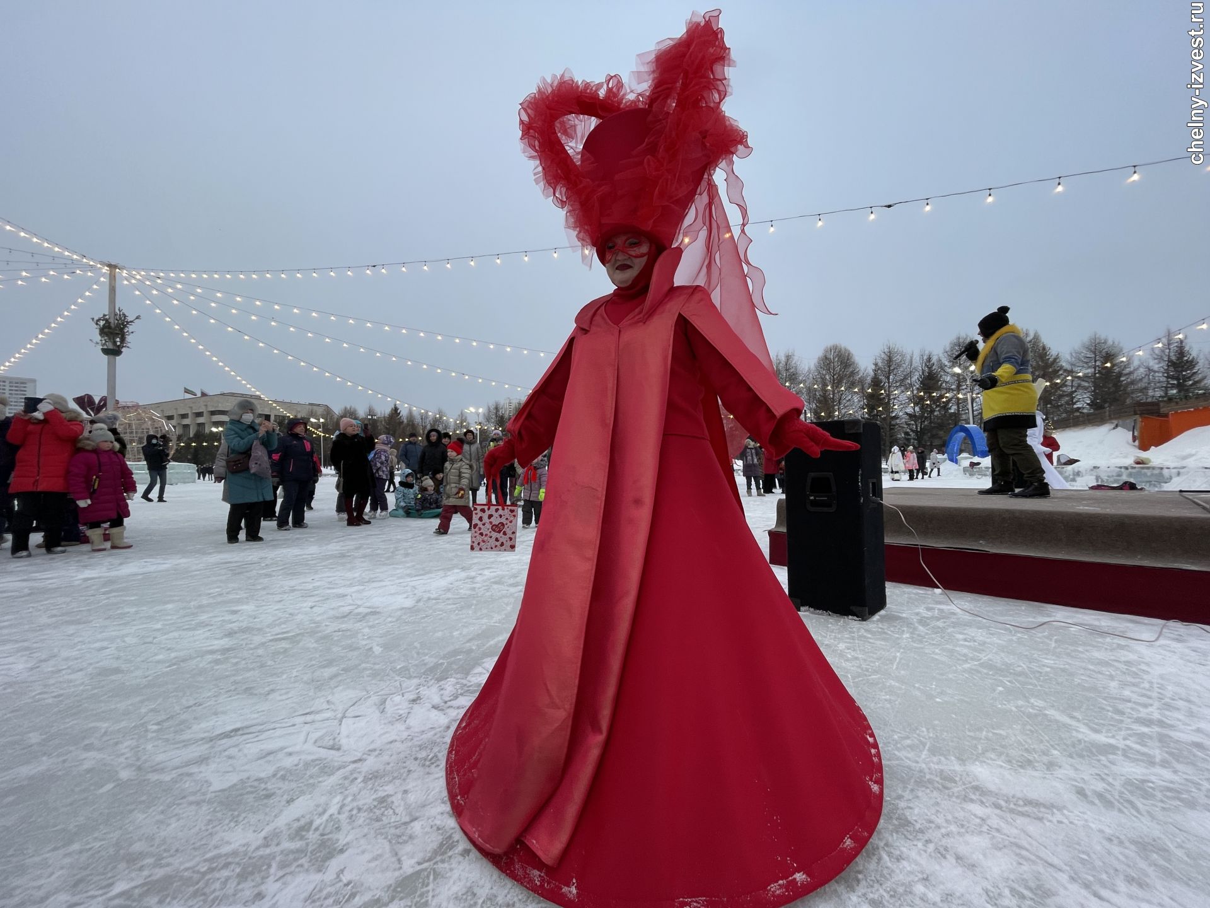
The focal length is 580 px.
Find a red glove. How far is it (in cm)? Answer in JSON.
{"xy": [806, 439], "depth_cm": 180.8}
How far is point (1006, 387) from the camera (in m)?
5.22
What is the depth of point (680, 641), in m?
1.72
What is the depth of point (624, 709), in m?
1.68
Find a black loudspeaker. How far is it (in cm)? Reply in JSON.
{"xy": [836, 523], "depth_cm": 366.6}
